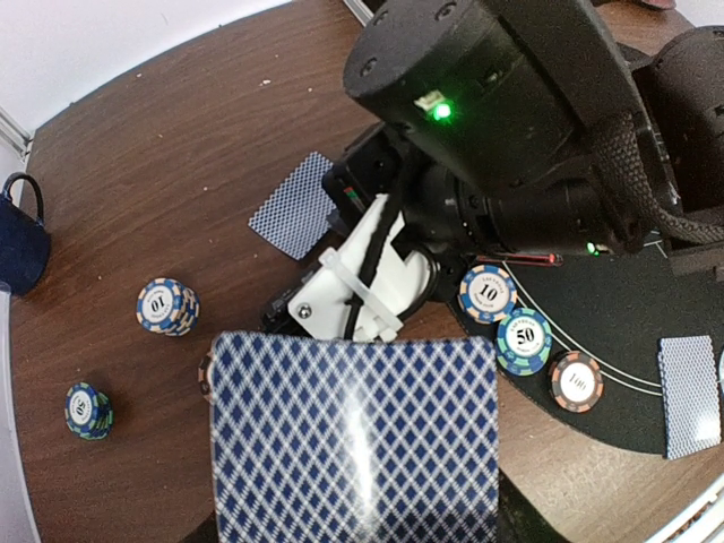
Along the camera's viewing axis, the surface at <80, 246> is 12 inches out.
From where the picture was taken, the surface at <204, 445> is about 9 inches away.
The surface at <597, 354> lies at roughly 9 inches from the camera.
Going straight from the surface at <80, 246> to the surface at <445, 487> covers 16 inches.
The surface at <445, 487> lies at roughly 3 inches from the camera.
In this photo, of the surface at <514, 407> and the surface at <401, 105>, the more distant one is the surface at <514, 407>.
